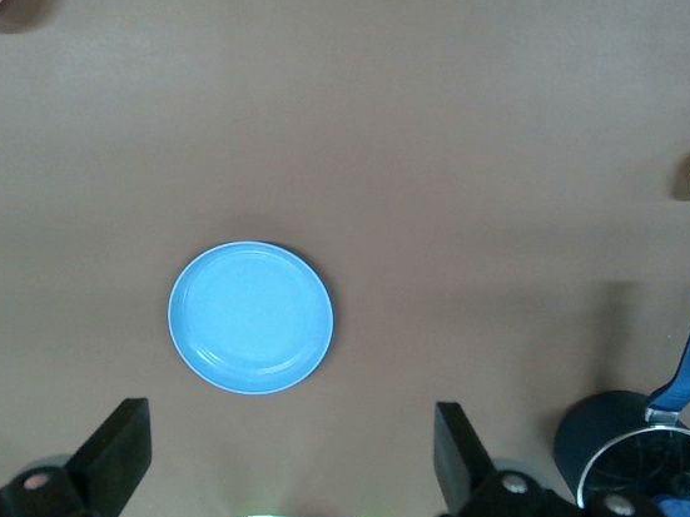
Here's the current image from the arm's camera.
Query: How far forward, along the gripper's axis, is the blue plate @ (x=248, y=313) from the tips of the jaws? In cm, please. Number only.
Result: 43.1
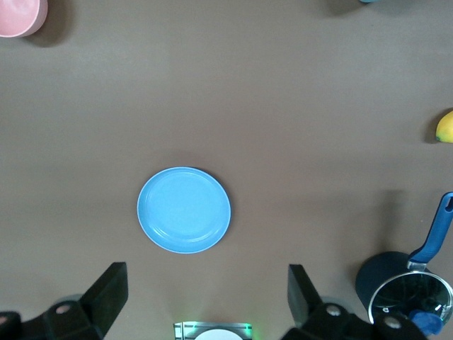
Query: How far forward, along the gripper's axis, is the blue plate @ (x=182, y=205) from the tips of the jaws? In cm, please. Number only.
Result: 42.9
